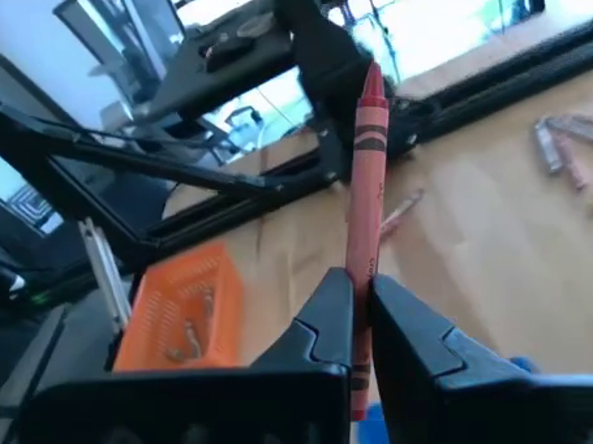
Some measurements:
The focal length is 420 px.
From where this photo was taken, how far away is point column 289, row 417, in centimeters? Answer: 3.7 centimeters
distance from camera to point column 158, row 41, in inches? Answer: 97.5 inches
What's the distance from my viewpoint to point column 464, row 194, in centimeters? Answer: 43.4 centimeters
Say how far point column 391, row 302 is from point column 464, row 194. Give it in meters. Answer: 0.386 meters
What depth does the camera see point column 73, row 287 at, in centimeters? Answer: 68.2 centimeters
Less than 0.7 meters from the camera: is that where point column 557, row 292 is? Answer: yes
